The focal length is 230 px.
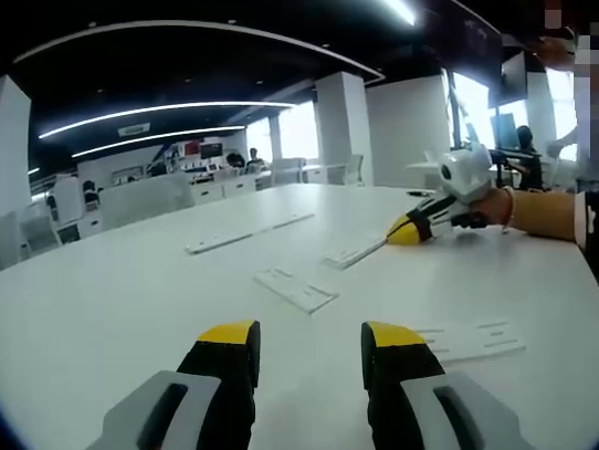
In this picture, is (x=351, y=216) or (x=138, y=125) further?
(x=138, y=125)

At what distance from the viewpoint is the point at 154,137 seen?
182.49 inches

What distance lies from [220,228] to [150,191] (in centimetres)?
64.0

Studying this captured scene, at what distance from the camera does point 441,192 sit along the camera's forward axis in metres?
0.324

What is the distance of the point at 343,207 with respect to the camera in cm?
62.7

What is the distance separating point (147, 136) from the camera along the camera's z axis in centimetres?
451.8

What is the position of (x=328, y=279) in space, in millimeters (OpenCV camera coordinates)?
(35, 65, 276)

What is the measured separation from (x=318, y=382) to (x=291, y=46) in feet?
12.989

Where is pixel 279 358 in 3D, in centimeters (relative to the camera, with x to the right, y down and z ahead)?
(-1.7, 10.5, 16.2)

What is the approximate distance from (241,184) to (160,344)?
2636mm

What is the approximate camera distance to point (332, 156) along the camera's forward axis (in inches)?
167.01

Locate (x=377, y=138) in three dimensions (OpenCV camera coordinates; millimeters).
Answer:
(1626, -1816, 4491)

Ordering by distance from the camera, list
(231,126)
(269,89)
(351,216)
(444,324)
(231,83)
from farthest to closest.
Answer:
(231,126) → (269,89) → (231,83) → (351,216) → (444,324)

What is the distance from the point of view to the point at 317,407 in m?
0.115

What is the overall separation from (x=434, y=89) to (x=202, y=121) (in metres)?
5.396

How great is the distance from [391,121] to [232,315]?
4926 mm

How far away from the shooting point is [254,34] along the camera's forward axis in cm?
235.2

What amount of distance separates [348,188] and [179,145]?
5385 mm

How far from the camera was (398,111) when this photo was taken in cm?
401.9

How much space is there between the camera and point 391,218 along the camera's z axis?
1.578 feet

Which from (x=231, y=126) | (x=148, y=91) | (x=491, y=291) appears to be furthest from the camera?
(x=231, y=126)

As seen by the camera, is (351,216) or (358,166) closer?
(351,216)

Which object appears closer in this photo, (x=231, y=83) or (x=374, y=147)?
(x=231, y=83)
